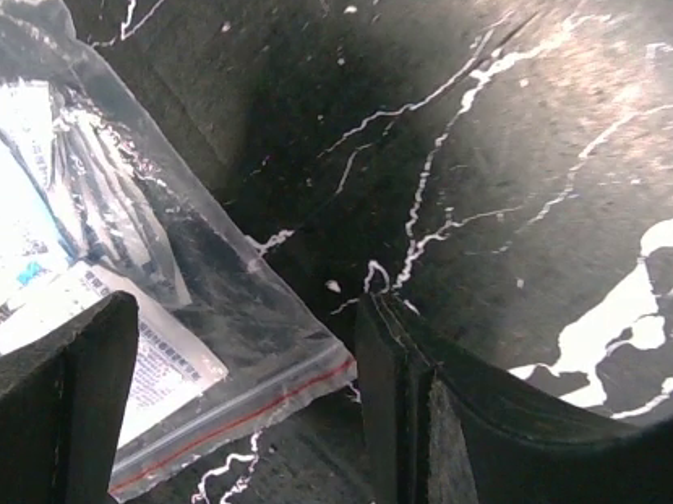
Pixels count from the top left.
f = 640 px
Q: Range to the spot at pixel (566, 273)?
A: 152 mm
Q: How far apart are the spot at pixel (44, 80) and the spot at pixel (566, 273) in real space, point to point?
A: 131 mm
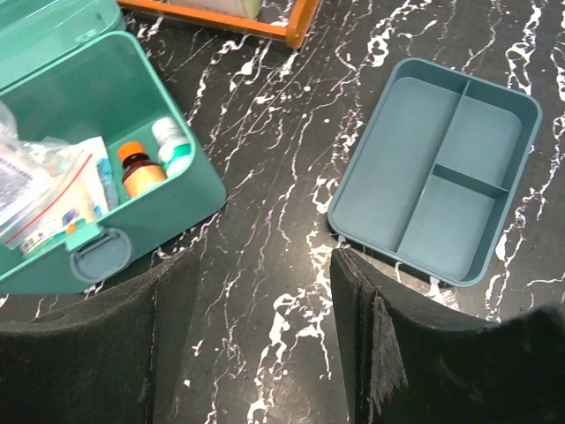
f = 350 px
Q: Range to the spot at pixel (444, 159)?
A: 371 mm
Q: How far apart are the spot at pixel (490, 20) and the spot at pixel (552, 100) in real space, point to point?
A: 121 mm
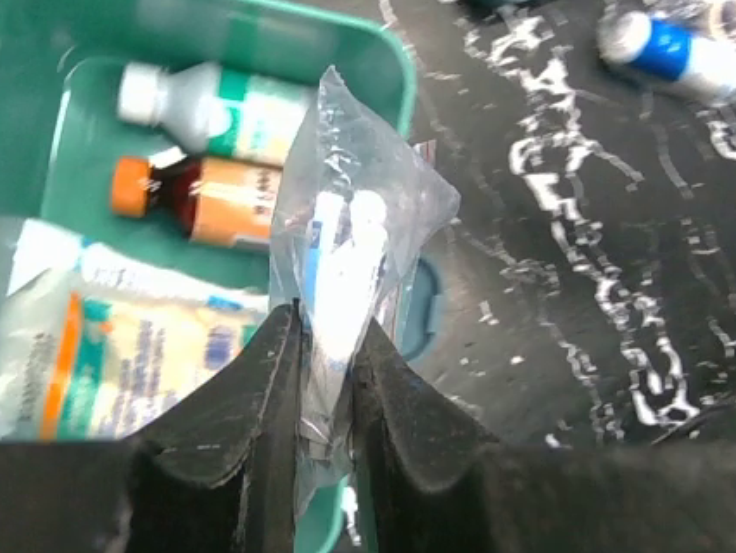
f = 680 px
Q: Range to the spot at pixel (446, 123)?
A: 398 mm
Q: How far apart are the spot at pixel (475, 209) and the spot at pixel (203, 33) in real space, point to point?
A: 194 mm
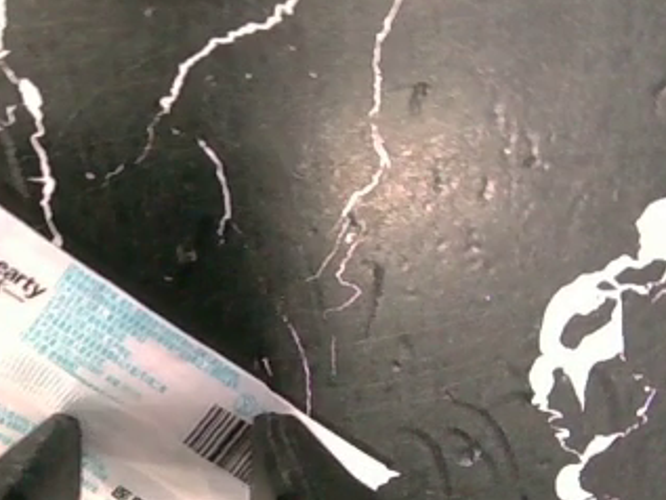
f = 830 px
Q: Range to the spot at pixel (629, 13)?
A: 134 mm
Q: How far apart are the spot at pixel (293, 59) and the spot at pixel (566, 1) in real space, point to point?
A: 41 mm
